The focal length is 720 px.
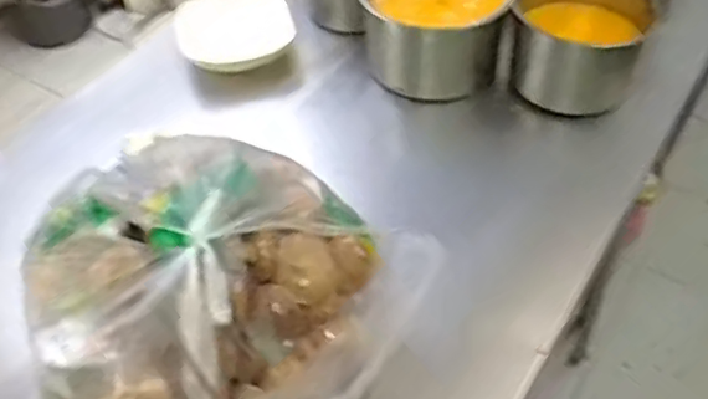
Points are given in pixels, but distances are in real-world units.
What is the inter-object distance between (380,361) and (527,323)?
19.15 inches

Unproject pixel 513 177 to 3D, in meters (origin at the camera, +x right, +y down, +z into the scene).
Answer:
(0.219, -0.031, 0.981)

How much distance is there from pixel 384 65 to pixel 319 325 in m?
0.428

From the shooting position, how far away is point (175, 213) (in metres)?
0.595

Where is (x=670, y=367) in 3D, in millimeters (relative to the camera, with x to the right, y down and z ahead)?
(677, 359, 1532)

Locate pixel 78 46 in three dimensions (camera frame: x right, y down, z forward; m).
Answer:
(-0.966, -0.538, 2.560)

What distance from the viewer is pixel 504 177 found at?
985 mm

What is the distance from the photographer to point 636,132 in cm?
90.2

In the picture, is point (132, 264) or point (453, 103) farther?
point (453, 103)

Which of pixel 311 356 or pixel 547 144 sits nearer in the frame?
pixel 311 356

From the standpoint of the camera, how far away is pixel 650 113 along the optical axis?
0.898m

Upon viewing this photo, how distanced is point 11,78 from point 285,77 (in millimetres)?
1856

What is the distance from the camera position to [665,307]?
1622mm

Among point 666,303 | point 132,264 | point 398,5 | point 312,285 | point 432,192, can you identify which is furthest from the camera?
point 666,303

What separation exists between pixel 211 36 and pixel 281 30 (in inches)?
3.69

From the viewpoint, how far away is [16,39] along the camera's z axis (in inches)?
96.72

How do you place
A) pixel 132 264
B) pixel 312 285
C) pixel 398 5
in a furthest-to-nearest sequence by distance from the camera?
pixel 398 5, pixel 312 285, pixel 132 264

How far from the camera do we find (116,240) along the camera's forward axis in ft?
1.867

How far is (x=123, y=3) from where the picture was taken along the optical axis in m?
2.565

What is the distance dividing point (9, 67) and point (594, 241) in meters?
2.178

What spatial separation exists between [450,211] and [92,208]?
0.557m

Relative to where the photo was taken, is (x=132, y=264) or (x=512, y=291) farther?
(x=512, y=291)

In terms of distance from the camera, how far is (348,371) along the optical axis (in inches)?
24.01
